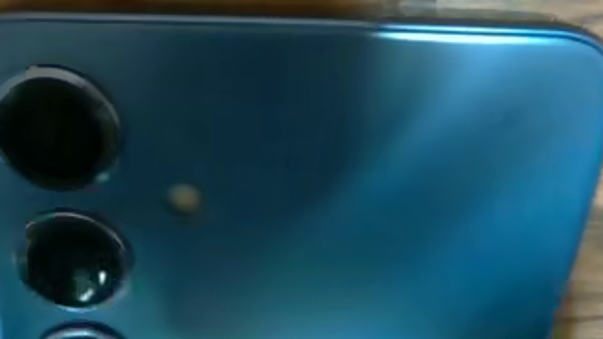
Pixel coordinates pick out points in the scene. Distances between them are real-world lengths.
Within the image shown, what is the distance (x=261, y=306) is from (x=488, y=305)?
0.097 feet

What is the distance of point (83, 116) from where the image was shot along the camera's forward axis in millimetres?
66

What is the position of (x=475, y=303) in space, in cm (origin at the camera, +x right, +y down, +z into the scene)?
(2.3, 1.7, 7.8)

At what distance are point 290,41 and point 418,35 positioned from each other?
1.4cm

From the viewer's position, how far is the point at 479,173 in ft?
0.23

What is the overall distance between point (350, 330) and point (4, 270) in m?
0.04

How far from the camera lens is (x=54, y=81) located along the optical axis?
65 mm

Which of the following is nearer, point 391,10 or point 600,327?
point 391,10

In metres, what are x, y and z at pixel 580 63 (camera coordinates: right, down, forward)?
(0.031, -0.012, 0.069)

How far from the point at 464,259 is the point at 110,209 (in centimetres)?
4.4

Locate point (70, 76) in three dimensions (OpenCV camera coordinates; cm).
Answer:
(-2.5, -1.0, 6.4)

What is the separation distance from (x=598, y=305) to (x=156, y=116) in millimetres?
69

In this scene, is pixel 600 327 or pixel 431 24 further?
pixel 600 327

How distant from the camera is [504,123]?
0.07 meters

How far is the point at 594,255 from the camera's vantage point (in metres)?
0.09

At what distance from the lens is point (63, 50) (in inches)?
2.52

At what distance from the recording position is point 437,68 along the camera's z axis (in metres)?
0.07

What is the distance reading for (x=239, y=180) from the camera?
70 millimetres

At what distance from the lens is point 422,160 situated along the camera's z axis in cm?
7.0
